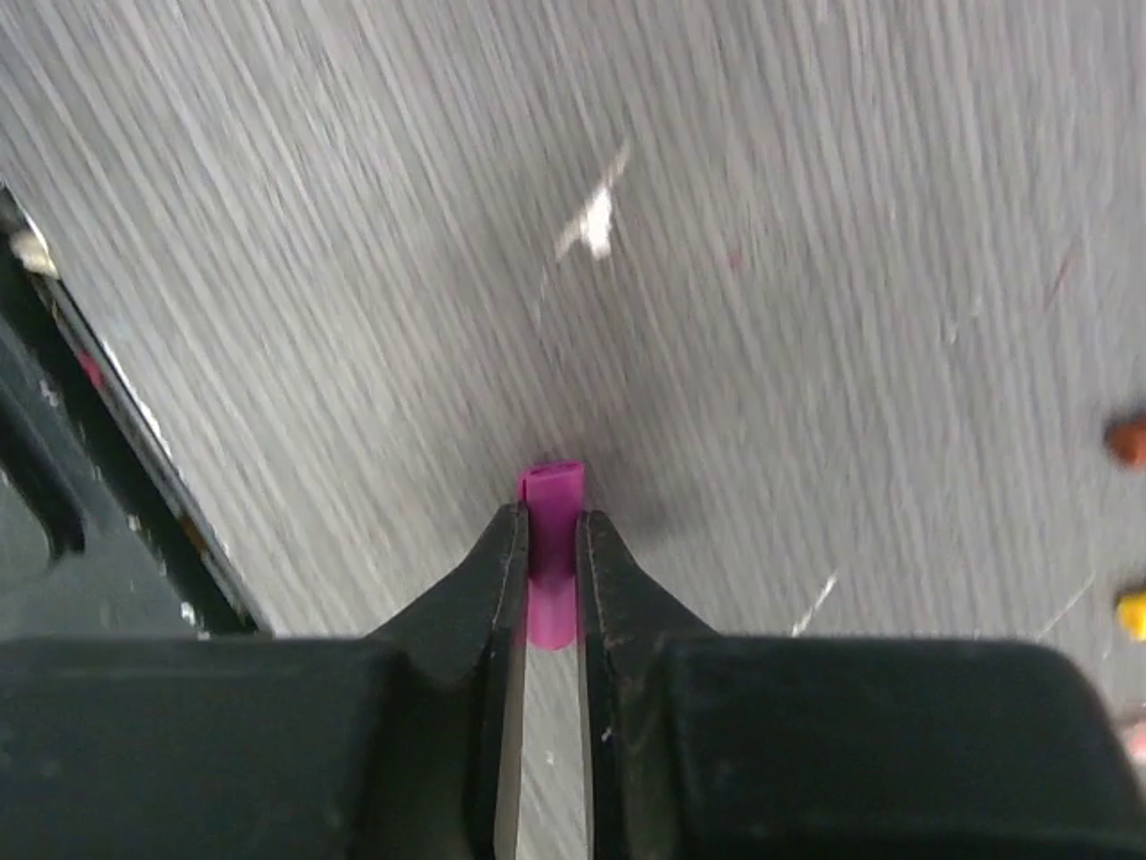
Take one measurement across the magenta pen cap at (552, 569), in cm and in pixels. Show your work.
Real size ≈ 4.0 cm
Endpoints: (552, 463), (552, 651)
Size in pixels = 651 - 463 = 188 px
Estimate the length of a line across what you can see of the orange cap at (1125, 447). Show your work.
Real size ≈ 1.1 cm
Endpoints: (1125, 416), (1125, 466)
Size in pixels = 466 - 416 = 50 px
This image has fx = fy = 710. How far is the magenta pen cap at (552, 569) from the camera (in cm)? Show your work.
Distance = focal length * real size / size in pixels = 710 * 4.0 / 188 = 15.1 cm
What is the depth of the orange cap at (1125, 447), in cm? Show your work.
Distance = focal length * real size / size in pixels = 710 * 1.1 / 50 = 15.6 cm
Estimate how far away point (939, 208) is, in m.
0.134
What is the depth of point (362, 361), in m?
0.141
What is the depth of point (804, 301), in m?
0.140
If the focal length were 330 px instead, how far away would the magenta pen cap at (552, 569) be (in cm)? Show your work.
Distance = focal length * real size / size in pixels = 330 * 4.0 / 188 = 7.0 cm
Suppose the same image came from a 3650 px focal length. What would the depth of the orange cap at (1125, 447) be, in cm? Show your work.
Distance = focal length * real size / size in pixels = 3650 * 1.1 / 50 = 80.3 cm
